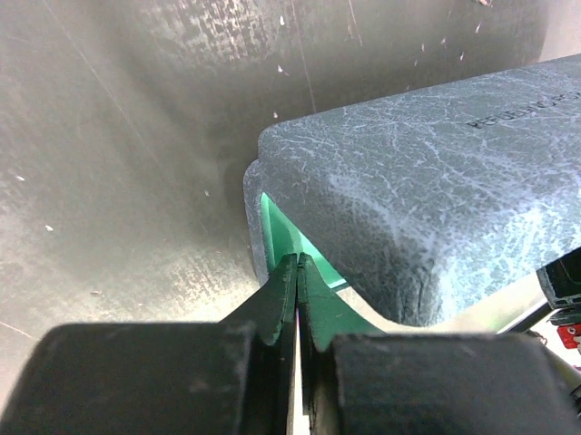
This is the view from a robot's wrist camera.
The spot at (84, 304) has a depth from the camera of 4.8 inches.
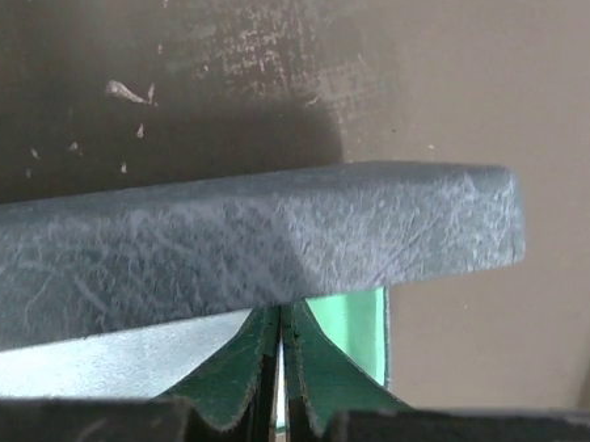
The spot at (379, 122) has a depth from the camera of 6.5 inches.
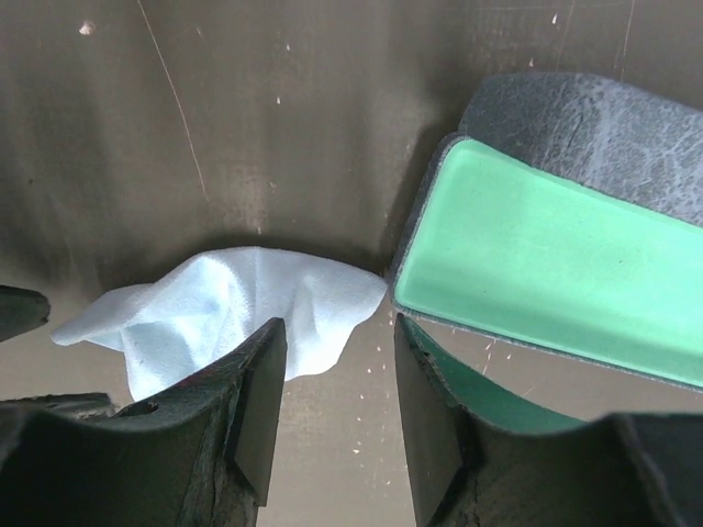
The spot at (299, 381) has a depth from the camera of 7.8 inches.
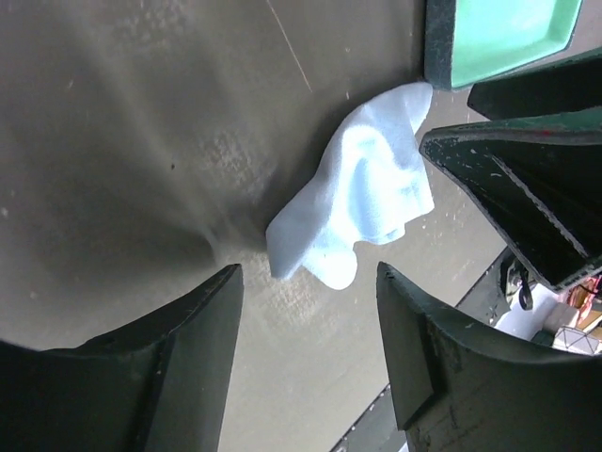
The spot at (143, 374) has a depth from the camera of 2.5 inches.
